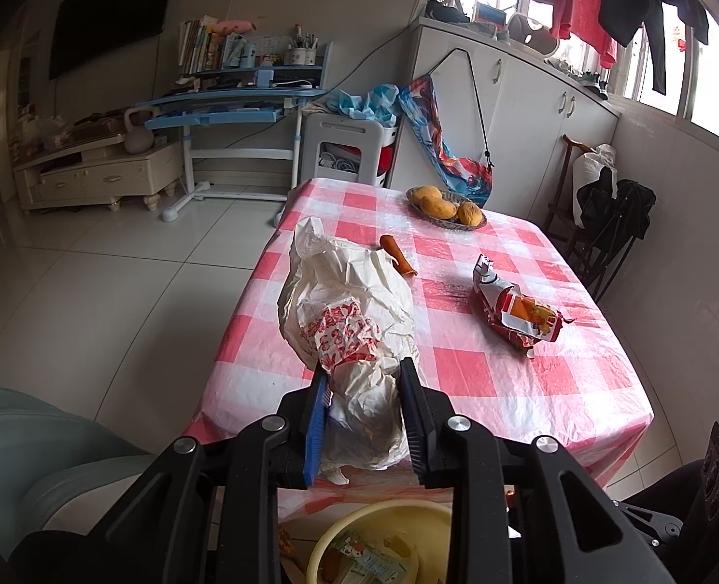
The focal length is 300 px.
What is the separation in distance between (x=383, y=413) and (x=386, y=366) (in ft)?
0.06

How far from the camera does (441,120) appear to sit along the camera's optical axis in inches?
43.79

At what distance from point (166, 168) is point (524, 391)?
5.372ft

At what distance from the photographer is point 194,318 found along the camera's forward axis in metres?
0.79

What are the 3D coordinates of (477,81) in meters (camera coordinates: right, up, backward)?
(0.511, 0.918, -0.982)

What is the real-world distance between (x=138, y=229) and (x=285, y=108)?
0.86 metres

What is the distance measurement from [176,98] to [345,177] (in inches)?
32.31

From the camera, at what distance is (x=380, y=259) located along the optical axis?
13.3 centimetres

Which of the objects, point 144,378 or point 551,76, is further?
point 551,76

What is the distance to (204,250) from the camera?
40.83 inches

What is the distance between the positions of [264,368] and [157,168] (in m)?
1.43

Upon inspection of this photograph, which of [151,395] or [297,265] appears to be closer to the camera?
[297,265]

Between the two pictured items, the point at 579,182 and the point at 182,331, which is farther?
the point at 579,182

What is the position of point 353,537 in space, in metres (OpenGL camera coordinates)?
(-0.010, -0.391, -0.354)

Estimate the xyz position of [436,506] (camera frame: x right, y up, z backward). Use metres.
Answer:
(0.093, -0.261, -0.285)

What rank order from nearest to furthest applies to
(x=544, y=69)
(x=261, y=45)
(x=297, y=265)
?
(x=297, y=265) → (x=544, y=69) → (x=261, y=45)

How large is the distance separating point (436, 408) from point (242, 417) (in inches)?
6.07

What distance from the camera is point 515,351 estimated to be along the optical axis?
279 mm

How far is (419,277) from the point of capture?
0.35 m

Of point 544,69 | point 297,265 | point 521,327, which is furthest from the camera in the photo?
point 544,69

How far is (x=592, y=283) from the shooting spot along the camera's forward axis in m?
1.17

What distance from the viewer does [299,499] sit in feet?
0.95

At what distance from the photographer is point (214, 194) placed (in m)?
1.38
